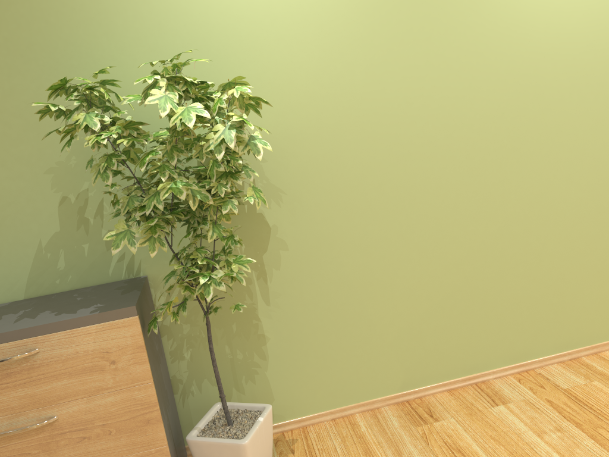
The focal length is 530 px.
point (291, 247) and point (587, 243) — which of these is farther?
point (587, 243)

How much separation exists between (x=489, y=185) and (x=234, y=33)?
1499mm

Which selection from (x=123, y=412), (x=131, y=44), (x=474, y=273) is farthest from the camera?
(x=474, y=273)

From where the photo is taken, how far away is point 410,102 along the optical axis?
103 inches

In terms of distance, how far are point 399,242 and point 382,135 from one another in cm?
56

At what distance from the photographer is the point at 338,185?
2621mm

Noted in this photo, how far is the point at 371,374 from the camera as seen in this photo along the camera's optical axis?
2.83 m

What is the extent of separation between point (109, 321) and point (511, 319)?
83.2 inches

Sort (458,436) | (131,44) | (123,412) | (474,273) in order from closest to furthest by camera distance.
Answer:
(123,412) < (131,44) < (458,436) < (474,273)

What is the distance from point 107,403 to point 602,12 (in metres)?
3.02

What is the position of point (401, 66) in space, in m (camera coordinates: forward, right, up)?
(2.58, 0.48, 0.79)

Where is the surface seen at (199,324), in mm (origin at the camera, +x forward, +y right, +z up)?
(2608, -519, -475)

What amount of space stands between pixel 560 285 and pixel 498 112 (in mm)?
1048

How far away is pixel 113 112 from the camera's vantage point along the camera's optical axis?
2.37 metres

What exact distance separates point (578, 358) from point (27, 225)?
3008 millimetres

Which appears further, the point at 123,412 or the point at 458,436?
the point at 458,436

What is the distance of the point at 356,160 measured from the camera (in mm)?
2616

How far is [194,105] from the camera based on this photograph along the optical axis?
187 centimetres

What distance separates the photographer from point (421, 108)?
8.64 feet

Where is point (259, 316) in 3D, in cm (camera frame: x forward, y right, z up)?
(266, -23, -44)

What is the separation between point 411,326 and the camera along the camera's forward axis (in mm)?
2831

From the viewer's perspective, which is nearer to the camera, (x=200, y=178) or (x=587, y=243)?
(x=200, y=178)

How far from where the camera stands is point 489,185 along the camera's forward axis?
2775 mm
